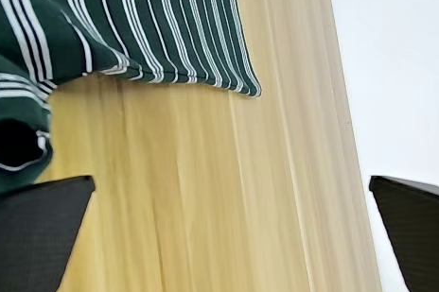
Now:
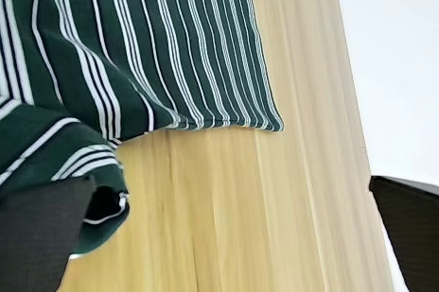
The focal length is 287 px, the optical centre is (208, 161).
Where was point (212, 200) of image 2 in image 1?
[177, 161]
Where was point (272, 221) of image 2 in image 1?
[248, 188]
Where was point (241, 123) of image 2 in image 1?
[211, 82]
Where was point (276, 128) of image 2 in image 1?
[253, 93]
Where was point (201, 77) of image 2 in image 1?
[161, 24]
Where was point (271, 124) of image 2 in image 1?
[246, 87]
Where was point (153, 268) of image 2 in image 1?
[102, 229]
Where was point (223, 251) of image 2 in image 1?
[190, 216]
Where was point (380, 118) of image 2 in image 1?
[364, 89]
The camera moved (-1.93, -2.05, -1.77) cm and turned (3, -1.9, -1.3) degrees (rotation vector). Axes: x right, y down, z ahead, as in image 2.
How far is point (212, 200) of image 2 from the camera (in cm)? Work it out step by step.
Same point in image 1: (177, 161)
Lens distortion: small
Without the rotation = (177, 161) rotated by (-3, 1.9, 1.3) degrees = (186, 175)
Shift in x = 186 - 212 = -26 px
Pixels from centre = 186 - 208 = -22 px
Depth = (focal length * move right - pixels from centre * move ahead) / shift = (287 * (-1.93) - (-22) * (-1.77)) / (-26) = (-553.91 - 38.94) / (-26) = -592.85 / (-26) = 22.8 cm
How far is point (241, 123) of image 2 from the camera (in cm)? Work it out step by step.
Same point in image 1: (211, 82)
Lens distortion: small
Without the rotation = (211, 82) rotated by (-3, 1.9, 1.3) degrees = (222, 98)
Shift in y = 98 - 123 = -25 px
Pixels from centre = 98 - 161 = -63 px
Depth = (focal length * move down - pixels from centre * move ahead) / shift = (287 * (-2.05) - (-63) * (-1.77)) / (-25) = (-588.35 - 111.51) / (-25) = -699.86 / (-25) = 28.0 cm
